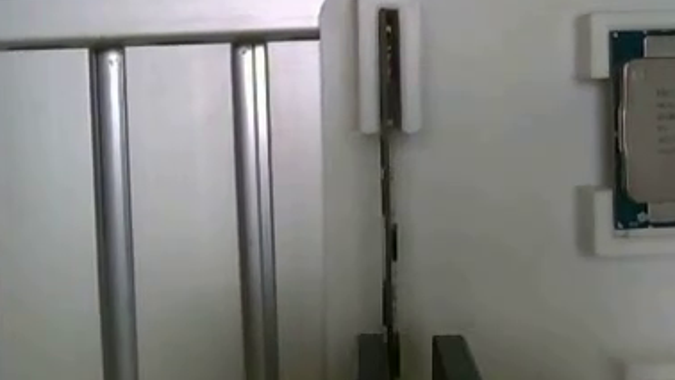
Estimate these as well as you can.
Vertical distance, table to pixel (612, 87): 1.9 centimeters
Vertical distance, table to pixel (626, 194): 2.0 centimeters
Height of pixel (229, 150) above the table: 0.0 centimeters
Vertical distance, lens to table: 20.0 centimeters
